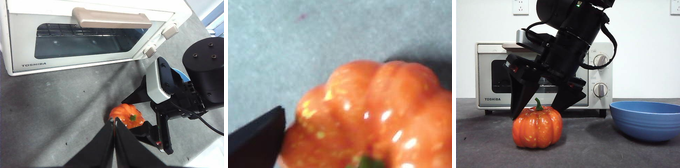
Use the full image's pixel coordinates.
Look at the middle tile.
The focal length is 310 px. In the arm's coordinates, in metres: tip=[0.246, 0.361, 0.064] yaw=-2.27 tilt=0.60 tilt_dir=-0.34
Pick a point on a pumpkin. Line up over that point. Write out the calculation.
Pumpkin: pixel (382, 138)
Going straight down, the gripper lands at: (383, 115)
Error right in the image ≈ 0.006 m
Error up in the image ≈ -0.005 m
Image right, in the arm's axes = (cos(yaw), sin(yaw)) = (cos(-2.27), sin(-2.27)) = (-0.644, -0.765)
Image up, in the arm's axes = (-sin(yaw), cos(yaw)) = (0.765, -0.644)
Move = error right × image right + error up × image up = 0.006 × (-0.644, -0.765) + (-0.005) × (0.765, -0.644) = (-0.008, -0.001) m
New position = tip + move = (0.246, 0.361) + (-0.008, -0.001) = (0.238, 0.360) m
Length of the move = √((-0.008)² + (-0.001)²) = 0.008 m
Lined up before the move (within 0.02 m)? 0.008 < 0.02, so yes
